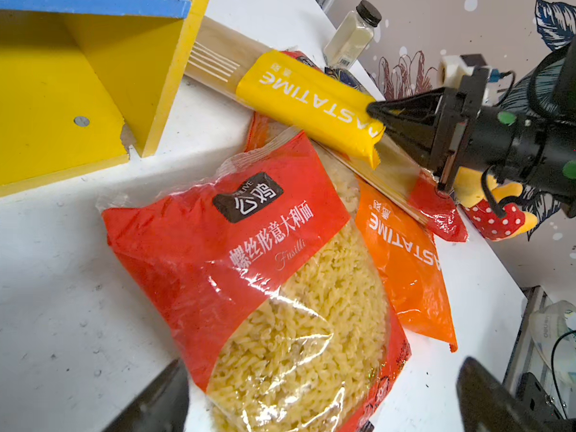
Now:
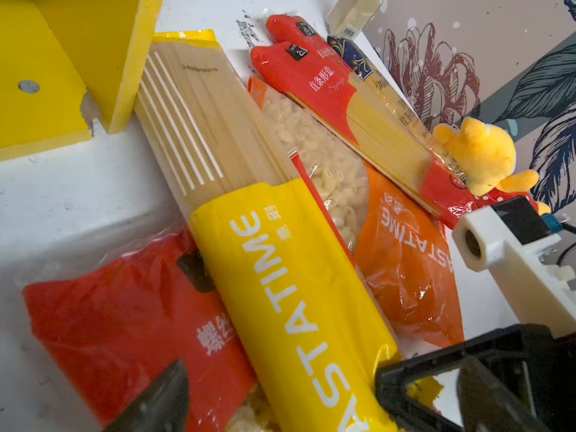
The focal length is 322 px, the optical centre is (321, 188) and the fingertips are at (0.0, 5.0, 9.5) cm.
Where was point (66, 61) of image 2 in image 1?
[108, 100]
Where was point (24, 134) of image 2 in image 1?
[78, 157]
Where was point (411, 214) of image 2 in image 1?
[399, 219]
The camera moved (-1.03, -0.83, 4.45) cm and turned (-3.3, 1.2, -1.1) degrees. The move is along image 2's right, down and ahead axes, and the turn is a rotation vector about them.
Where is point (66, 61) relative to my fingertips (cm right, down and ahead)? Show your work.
Match in image 1: (108, 100)
Lens distortion: small
Corrected for the turn = (108, 100) rotated by (3.3, -1.2, 1.1) degrees = (96, 74)
Disparity in x = 96 - 66 = 30 px
Pixels from centre = 96 - 321 = -225 px
Depth = (focal length * move right - pixels from centre * move ahead) / disparity = (322 * (-1.03) - (-225) * 4.45) / 30 = (-331.66 - (-1001.25)) / 30 = 669.59 / 30 = 22.3 cm
Right of the camera ~ -17.7 cm
Down from the camera ~ -8.2 cm
From the fingertips = (right, down, depth) - fingertips = (-17.7, -8.2, 22.3) - (0.0, 5.0, 9.5) = (-17.7, -13.2, 12.8) cm
Between the fingers? no
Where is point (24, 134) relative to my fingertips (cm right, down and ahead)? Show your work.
Match in image 1: (78, 157)
Lens distortion: small
Corrected for the turn = (78, 157) rotated by (3.3, -1.2, 1.1) degrees = (66, 133)
Disparity in x = 66 - 24 = 42 px
Pixels from centre = 66 - 321 = -255 px
Depth = (focal length * move right - pixels from centre * move ahead) / disparity = (322 * (-1.03) - (-255) * 4.45) / 42 = (-331.66 - (-1134.75)) / 42 = 803.09 / 42 = 19.1 cm
Right of the camera ~ -17.7 cm
Down from the camera ~ -3.0 cm
From the fingertips = (right, down, depth) - fingertips = (-17.7, -3.0, 19.1) - (0.0, 5.0, 9.5) = (-17.7, -8.0, 9.6) cm
Between the fingers? no
